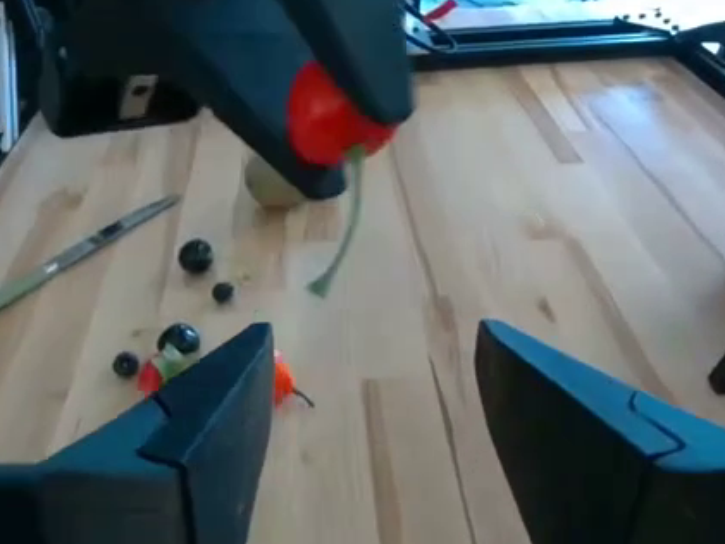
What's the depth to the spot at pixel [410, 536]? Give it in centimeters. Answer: 27.4cm
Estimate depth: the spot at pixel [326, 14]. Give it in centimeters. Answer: 10.1cm
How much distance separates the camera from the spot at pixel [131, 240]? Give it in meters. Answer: 0.431m
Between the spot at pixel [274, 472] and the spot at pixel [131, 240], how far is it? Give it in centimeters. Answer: 23.1cm
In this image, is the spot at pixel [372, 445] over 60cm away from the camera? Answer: no
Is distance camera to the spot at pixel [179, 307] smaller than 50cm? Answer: yes
